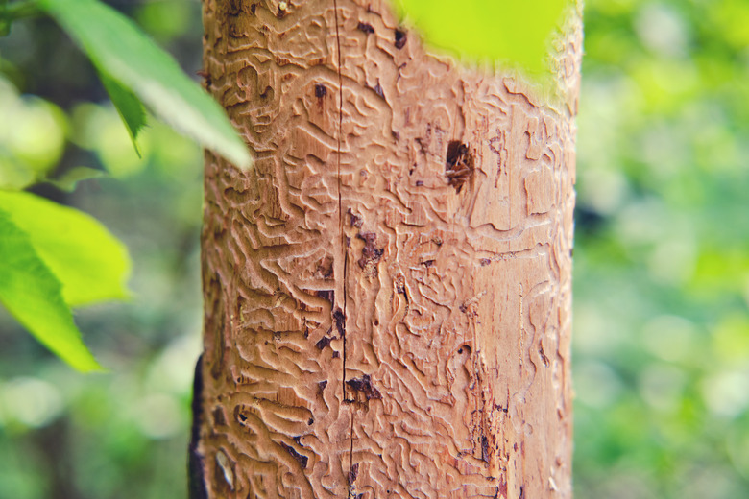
The green leaf at pixel (126, 107) has a depth from the camera of 24.0 cm.
The object referred to as the wood knot at pixel (458, 164) is roughly 2.2 cm long.
The wood knot at pixel (458, 164) is approximately 1.2 cm in width.
